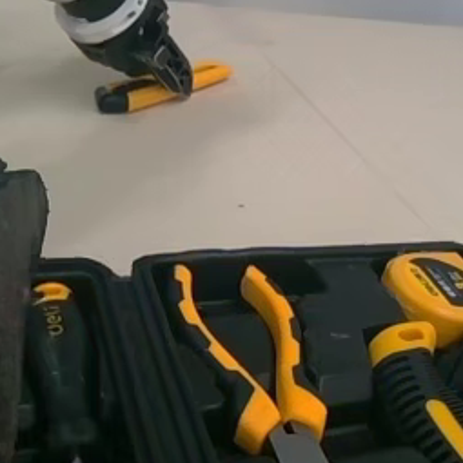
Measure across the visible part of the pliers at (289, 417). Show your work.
True size: about 3.5 cm
Opposite edges: (236, 444), (322, 401)
Size in the image = sqrt((322 - 236)^2 + (444 - 401)^2) = 96 px
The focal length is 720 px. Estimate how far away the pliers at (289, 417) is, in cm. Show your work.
Distance from the camera = focal length * true size / size in the image = 720 * 3.5 / 96 = 26.2 cm
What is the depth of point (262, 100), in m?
0.582
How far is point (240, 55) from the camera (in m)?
0.673
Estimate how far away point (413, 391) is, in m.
0.273
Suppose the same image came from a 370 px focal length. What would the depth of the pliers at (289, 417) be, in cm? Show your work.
Distance from the camera = focal length * true size / size in the image = 370 * 3.5 / 96 = 13.5 cm
